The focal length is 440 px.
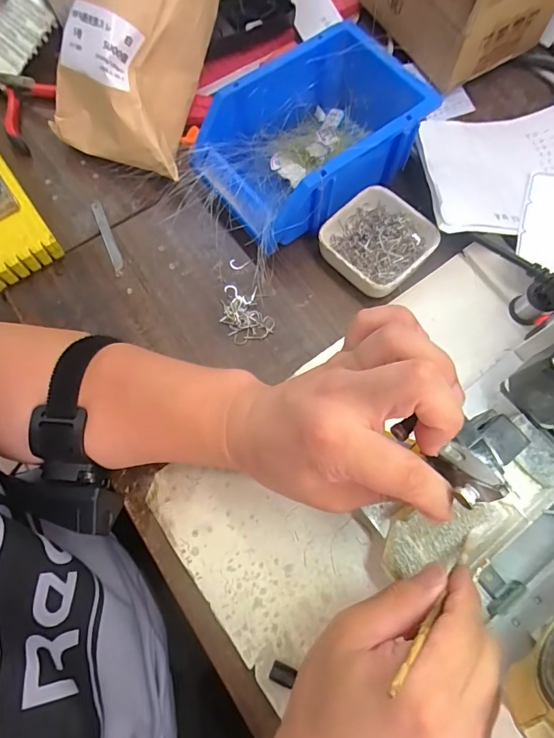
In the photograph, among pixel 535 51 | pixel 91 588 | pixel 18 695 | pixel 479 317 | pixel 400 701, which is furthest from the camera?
pixel 535 51

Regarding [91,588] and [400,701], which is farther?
[91,588]

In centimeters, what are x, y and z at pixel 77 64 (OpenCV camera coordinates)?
(-17.0, -26.0, 37.4)

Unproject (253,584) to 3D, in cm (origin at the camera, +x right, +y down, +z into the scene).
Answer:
(-1.7, 15.5, 31.6)

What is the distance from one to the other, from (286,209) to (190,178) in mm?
94

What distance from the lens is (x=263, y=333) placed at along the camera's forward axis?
378 mm

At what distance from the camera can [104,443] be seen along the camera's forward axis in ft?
0.934

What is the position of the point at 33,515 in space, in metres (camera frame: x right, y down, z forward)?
(-0.162, 0.098, 0.293)

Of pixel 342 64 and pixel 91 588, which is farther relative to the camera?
pixel 342 64

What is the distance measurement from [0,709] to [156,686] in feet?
0.445

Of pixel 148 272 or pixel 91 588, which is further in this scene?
pixel 148 272

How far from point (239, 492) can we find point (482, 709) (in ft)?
0.630

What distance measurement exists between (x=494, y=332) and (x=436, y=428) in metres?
0.214

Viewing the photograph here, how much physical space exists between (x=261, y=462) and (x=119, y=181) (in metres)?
0.317

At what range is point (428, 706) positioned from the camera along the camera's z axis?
18.7cm

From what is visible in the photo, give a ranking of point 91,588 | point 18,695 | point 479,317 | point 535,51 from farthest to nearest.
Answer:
1. point 535,51
2. point 479,317
3. point 91,588
4. point 18,695

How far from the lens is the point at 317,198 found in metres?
0.344

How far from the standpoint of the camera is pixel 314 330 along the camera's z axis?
1.238 ft

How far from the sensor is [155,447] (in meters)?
0.283

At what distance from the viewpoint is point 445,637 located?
209 mm

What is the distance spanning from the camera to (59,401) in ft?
0.931

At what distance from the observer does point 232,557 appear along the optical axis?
32.2 centimetres

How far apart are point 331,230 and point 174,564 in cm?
29.8
